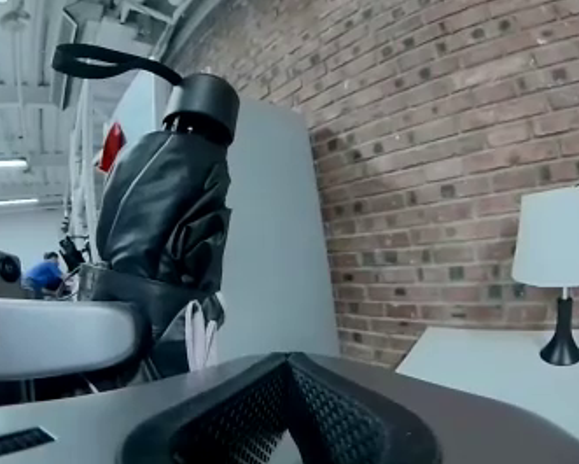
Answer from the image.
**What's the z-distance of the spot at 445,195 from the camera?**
The estimated depth of the spot at 445,195 from the camera is 67.4 centimeters.

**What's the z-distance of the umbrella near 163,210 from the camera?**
The estimated depth of the umbrella near 163,210 from the camera is 11.3 centimeters.

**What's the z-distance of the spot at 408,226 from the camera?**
The estimated depth of the spot at 408,226 from the camera is 76.1 centimeters.

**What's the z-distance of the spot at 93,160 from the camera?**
The estimated depth of the spot at 93,160 from the camera is 83.5 centimeters.

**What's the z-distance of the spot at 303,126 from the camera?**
The estimated depth of the spot at 303,126 from the camera is 87.1 centimeters.

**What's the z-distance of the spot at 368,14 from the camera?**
The estimated depth of the spot at 368,14 from the camera is 72.6 centimeters.

